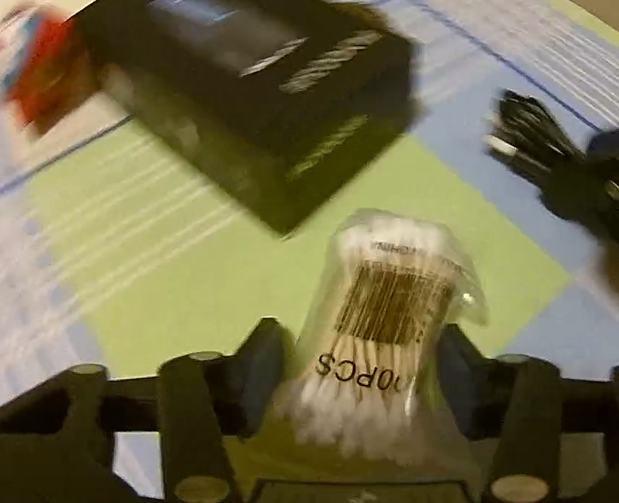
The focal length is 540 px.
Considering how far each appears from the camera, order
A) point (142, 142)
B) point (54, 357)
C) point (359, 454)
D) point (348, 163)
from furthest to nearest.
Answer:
point (142, 142)
point (348, 163)
point (54, 357)
point (359, 454)

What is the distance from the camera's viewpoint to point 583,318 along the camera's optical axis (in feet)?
0.570

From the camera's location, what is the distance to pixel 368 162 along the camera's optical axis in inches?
8.19

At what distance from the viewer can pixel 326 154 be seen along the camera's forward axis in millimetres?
179

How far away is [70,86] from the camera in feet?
0.734

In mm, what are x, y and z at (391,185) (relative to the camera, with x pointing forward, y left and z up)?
(207, -31, 25)

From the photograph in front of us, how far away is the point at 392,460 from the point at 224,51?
0.143 metres

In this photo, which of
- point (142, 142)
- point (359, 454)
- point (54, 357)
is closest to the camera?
point (359, 454)

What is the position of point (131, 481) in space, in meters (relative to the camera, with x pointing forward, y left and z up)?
(0.149, 0.055, -0.070)

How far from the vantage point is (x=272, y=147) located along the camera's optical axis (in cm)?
16.0

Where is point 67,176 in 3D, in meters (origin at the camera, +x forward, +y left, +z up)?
(0.210, 0.102, 0.029)

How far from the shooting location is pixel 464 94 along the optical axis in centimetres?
23.4

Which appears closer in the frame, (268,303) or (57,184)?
(268,303)

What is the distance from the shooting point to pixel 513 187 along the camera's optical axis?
20.5cm

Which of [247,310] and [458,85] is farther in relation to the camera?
[458,85]

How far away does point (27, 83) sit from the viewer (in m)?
0.204

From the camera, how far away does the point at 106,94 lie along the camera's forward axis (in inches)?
9.01

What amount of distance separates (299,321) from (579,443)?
0.326 ft

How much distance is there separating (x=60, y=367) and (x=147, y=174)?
0.084 metres

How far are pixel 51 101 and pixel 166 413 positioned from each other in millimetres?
188

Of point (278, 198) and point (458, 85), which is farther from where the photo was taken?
point (458, 85)

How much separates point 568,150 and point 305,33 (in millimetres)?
111

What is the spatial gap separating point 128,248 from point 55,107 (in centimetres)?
8.9
